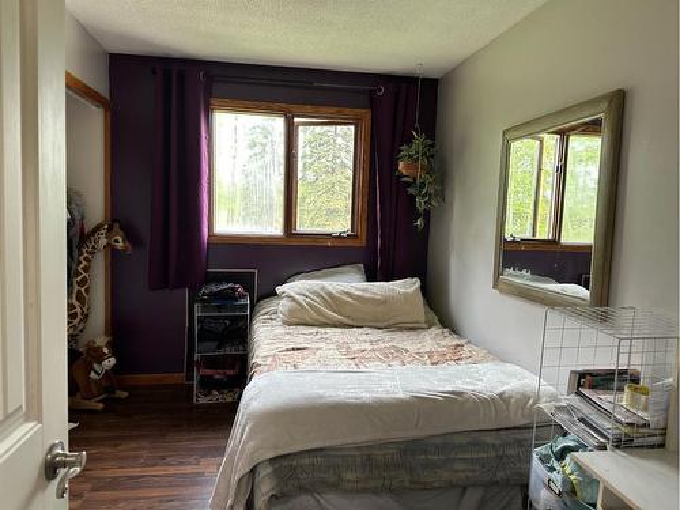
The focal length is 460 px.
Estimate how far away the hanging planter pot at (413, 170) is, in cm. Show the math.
Edge pixels: (397, 164), (428, 170)
Actual span ~ 23.0 cm
Span in the image = sqrt((428 - 397)**2 + (170 - 164)**2) = 32 px
Distance = focal length * actual span / span in the image = 460 * 23.0 / 32 = 330.6 cm
